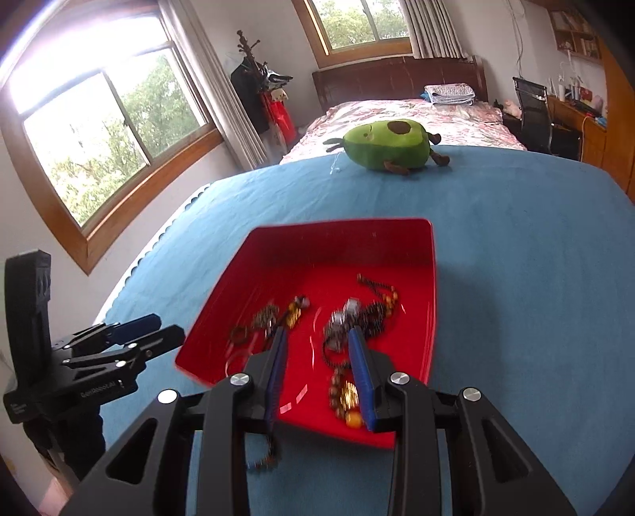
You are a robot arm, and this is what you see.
depth to the point at column 329, row 279 (centimeters) = 32.6
depth to the point at column 234, row 413 (centimeters) = 6.1
depth to the point at column 489, row 175 (centimeters) = 36.0
depth to the point at column 234, row 400 (centimeters) = 6.6
depth to the point at column 410, row 190 (centimeters) = 39.7
depth to the point at column 322, row 323 (centimeters) = 28.3
